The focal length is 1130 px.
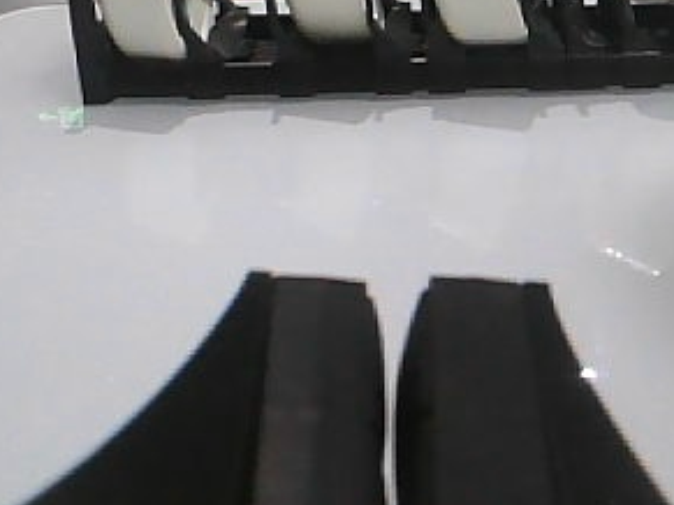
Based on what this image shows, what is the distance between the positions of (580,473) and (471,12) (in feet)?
1.99

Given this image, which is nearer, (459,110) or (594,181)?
(594,181)

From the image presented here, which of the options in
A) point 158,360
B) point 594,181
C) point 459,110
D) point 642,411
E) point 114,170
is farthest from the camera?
point 459,110

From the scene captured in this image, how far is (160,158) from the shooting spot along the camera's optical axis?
2.090 feet

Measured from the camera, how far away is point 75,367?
465mm

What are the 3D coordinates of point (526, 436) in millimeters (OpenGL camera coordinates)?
(15, -14, -92)

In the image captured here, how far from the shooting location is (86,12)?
0.69 m

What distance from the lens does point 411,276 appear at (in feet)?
1.67

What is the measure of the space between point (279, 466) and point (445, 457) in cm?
1.3

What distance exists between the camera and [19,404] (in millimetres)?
446

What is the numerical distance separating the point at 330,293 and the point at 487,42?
0.60m

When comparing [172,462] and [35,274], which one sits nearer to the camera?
[172,462]

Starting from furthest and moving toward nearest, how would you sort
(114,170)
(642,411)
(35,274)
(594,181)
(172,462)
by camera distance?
(114,170) → (594,181) → (35,274) → (642,411) → (172,462)

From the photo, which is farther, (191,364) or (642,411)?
(642,411)

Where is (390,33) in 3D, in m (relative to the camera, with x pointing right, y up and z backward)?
(0.033, 0.136, -0.695)

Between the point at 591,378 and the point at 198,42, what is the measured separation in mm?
367

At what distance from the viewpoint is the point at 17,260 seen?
0.54 metres

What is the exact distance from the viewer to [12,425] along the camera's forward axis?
1.425 ft

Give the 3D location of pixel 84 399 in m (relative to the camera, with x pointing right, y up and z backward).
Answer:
(-0.094, -0.054, -0.444)

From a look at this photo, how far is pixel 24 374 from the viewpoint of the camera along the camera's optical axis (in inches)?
18.19

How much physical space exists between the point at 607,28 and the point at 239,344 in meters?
0.66

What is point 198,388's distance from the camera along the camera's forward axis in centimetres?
9.6
